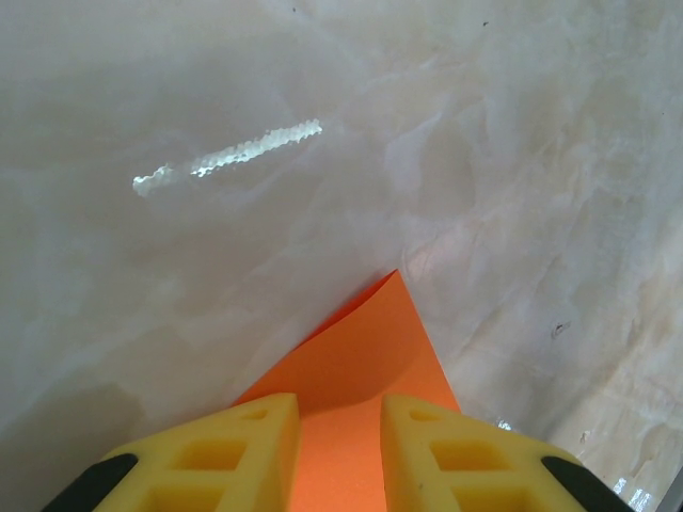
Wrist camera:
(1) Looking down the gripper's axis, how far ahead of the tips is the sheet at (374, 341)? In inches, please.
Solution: The sheet at (374, 341): 0.6 inches.
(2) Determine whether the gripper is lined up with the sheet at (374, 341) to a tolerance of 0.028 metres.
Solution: yes
